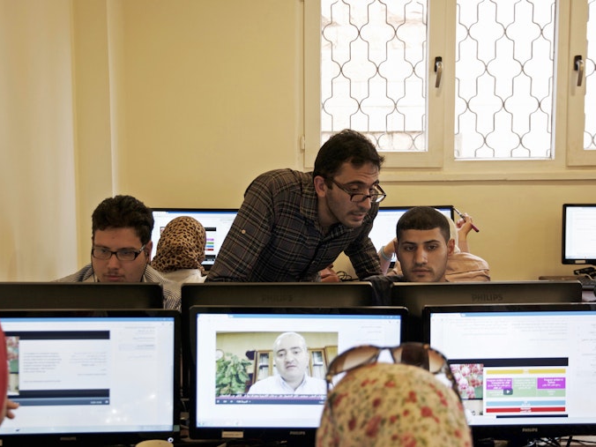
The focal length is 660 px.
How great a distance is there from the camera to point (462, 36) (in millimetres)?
4203

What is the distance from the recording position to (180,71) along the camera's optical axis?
13.4 feet

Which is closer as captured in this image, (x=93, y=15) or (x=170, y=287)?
(x=170, y=287)

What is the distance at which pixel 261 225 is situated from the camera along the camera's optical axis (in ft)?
7.59

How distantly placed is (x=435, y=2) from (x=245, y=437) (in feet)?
11.0

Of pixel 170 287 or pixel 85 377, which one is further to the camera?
pixel 170 287

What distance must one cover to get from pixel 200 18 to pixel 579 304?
3.17 meters

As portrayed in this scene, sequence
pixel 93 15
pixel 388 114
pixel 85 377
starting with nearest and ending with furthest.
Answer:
pixel 85 377, pixel 93 15, pixel 388 114

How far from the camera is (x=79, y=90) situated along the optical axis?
346 cm

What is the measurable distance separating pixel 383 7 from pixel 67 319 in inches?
130

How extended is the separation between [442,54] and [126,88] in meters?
1.99

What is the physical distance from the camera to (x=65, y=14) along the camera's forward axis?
328 cm

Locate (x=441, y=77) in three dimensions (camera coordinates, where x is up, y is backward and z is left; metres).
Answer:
(0.93, -4.17, -0.91)

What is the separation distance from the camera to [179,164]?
412cm

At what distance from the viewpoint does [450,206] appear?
13.1ft

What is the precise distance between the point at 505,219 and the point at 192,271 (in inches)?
93.5

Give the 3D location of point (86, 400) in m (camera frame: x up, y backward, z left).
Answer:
(-0.41, -1.50, 0.49)

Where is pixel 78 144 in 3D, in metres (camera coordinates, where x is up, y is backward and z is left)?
(0.42, -3.47, 1.17)

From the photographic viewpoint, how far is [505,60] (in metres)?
4.24

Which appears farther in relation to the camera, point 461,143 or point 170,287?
point 461,143

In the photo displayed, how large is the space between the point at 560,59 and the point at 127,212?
3.14 meters

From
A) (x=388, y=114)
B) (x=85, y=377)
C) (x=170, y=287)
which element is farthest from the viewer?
(x=388, y=114)

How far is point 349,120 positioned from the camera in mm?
4235
